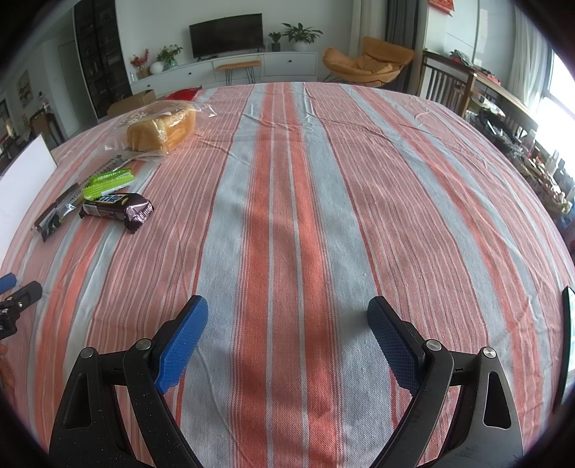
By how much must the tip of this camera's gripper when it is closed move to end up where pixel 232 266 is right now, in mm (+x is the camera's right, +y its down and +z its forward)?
(-34, -19, 7)

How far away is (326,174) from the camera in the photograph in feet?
0.625

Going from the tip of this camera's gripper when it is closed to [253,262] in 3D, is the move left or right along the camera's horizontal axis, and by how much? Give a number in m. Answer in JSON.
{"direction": "left", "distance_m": 0.020}

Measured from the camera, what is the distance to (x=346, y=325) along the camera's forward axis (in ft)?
0.366

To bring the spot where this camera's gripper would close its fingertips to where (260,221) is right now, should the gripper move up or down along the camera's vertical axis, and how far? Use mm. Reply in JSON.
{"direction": "up", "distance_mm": 49}

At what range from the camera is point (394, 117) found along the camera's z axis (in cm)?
29.4

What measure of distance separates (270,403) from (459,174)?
296 millimetres

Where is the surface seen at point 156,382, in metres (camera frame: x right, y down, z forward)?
(-0.042, 0.047, 0.052)

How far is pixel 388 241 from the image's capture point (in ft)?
0.476

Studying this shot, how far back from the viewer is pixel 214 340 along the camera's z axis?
0.107 metres

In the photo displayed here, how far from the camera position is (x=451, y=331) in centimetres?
10.1

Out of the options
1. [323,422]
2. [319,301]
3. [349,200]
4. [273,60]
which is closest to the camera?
[323,422]

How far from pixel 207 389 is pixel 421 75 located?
2553mm

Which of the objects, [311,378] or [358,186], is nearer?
[311,378]

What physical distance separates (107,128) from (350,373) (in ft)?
2.031

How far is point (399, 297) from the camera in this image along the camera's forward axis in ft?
0.391

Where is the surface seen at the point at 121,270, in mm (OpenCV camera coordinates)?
(-122, 24, 133)

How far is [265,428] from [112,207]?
0.199 metres

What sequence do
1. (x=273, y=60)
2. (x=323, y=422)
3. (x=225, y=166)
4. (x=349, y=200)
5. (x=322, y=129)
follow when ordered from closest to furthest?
(x=323, y=422), (x=349, y=200), (x=225, y=166), (x=322, y=129), (x=273, y=60)

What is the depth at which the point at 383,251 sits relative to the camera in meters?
0.140

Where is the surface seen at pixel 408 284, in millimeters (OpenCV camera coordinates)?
(79, 29, 124)

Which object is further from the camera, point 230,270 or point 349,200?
point 349,200

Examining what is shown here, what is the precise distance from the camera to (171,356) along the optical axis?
0.220 ft

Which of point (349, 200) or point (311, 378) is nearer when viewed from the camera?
point (311, 378)

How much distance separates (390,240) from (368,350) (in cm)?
7.9

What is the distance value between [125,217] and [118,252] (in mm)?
30

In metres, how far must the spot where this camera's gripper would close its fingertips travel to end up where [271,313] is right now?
0.015
